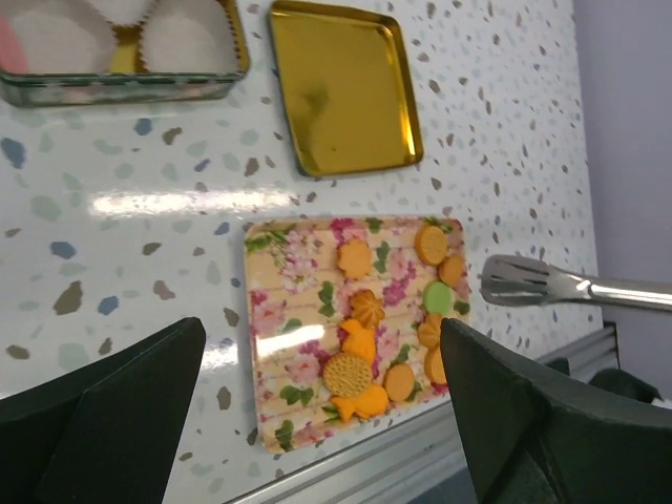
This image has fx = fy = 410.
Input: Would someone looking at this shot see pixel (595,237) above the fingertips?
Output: yes
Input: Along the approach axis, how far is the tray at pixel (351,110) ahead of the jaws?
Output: 33.8 centimeters
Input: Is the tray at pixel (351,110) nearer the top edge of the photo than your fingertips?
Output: yes
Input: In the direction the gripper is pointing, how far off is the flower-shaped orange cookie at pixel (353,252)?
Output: 20.4 centimeters
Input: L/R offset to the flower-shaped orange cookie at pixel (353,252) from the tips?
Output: 2.1 centimeters to the right
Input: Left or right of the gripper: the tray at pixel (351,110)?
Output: right
